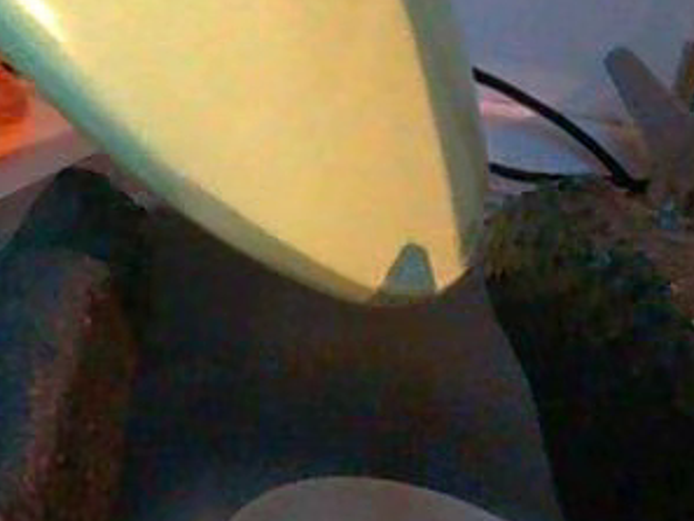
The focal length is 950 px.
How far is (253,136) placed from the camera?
9.3 centimetres

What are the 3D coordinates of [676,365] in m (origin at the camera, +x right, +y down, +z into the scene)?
(0.024, 0.007, 0.071)

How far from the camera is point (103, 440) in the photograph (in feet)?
0.241

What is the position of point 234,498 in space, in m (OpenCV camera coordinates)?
(-0.053, 0.108, 0.439)

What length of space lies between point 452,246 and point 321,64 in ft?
0.102

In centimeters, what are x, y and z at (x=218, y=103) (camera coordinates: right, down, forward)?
(-1.3, -1.5, 8.9)

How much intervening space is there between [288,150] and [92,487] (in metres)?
0.041

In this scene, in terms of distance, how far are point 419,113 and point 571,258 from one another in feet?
0.152

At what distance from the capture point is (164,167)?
0.078 meters

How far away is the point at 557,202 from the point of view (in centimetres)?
9.7

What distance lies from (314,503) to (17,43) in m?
0.344

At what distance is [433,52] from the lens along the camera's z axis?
0.138 metres

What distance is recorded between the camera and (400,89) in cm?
12.4

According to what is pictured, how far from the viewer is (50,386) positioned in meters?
0.065

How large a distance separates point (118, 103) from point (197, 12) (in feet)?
0.063

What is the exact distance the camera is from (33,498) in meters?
0.061

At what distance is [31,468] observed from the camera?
0.061 m
